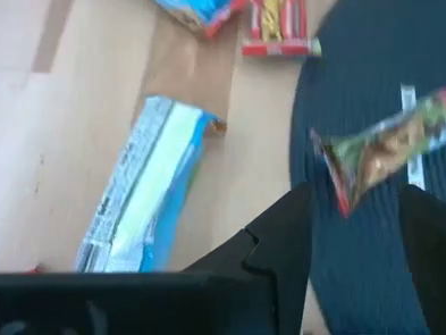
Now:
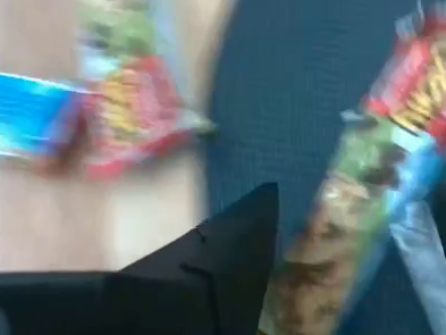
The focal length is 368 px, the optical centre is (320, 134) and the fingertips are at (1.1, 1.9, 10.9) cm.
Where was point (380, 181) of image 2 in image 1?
[431, 131]
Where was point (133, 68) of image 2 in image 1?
out of view
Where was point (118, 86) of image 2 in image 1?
[275, 5]
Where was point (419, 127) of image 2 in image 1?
out of view
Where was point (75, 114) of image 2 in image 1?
[236, 8]
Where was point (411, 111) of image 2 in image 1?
out of view
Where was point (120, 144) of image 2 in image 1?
[268, 40]
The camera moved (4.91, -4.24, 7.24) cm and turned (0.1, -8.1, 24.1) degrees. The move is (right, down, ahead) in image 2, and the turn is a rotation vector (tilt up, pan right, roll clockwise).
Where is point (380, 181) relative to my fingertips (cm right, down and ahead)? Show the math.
Match in image 1: (431, 131)
Lens distortion: small
Without the rotation = (431, 131) rotated by (-0.1, 8.1, -24.1) degrees = (477, 73)
Disparity in y = 73 - 181 = -108 px
Pixels from centre = 73 - 134 = -61 px
Depth = (focal length × move down - pixels from centre × move ahead) / disparity = (368 × (-4.24) - (-61) × 7.24) / (-108) = (-1560.32 - (-441.64)) / (-108) = -1118.68 / (-108) = 10.4 cm
Right of the camera = (x - centre x) × depth / focal length = (380 - 320) × 10.4 / 368 = 1.7 cm
Down from the camera = (y - centre y) × depth / focal length = (181 - 134) × 10.4 / 368 = 1.3 cm
From the fingertips = (right, down, depth) - fingertips = (1.7, 1.3, 10.4) - (1.1, 1.9, 10.9) = (0.6, -0.6, -0.5) cm
Is that point where the fingertips would close? yes
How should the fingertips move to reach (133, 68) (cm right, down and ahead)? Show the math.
Match in image 1: out of view, so can't triangulate
Depth ≈ 13.3 cm
Right of the camera = (x - centre x) × depth / focal length = (133 - 320) × 13.3 / 368 = -6.8 cm
Down from the camera = (y - centre y) × depth / focal length = (68 - 134) × 13.3 / 368 = -2.4 cm
From the fingertips = (right, down, depth) - fingertips = (-6.8, -2.4, 13.3) - (1.1, 1.9, 10.9) = (-7.9, -4.3, 2.4) cm
Is that point where the fingertips would close? no
